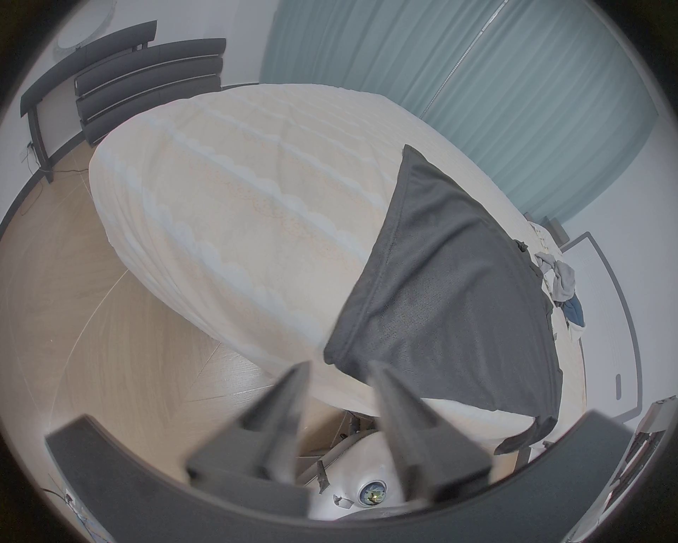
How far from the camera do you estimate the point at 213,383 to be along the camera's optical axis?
369mm

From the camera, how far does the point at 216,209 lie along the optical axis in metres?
0.123

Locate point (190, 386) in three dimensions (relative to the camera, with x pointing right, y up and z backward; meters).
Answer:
(-0.375, -0.294, -0.340)

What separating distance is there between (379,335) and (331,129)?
0.313m

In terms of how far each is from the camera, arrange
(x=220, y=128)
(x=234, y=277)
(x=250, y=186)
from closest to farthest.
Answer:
(x=234, y=277)
(x=250, y=186)
(x=220, y=128)

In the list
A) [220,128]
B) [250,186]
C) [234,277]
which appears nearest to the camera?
[234,277]

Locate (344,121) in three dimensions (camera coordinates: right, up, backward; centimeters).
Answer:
(1.2, 30.2, -30.6)

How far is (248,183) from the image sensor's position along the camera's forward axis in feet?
0.464

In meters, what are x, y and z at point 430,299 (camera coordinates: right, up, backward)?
(0.081, -0.025, -0.150)

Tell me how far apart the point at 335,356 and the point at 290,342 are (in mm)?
35

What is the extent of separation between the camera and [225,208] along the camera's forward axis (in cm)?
12.5

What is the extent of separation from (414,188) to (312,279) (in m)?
0.219

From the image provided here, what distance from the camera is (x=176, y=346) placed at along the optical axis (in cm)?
36.8

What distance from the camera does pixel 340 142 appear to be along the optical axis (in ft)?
0.794

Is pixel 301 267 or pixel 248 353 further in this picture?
pixel 248 353

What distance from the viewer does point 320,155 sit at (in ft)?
0.667

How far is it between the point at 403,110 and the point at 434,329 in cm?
123.0

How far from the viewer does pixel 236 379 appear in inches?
15.66

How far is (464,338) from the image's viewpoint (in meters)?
0.145

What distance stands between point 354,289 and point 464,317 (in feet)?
0.390

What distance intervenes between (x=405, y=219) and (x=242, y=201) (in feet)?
0.550

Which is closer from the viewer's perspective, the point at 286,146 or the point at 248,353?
the point at 248,353

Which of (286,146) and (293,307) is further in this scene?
(286,146)
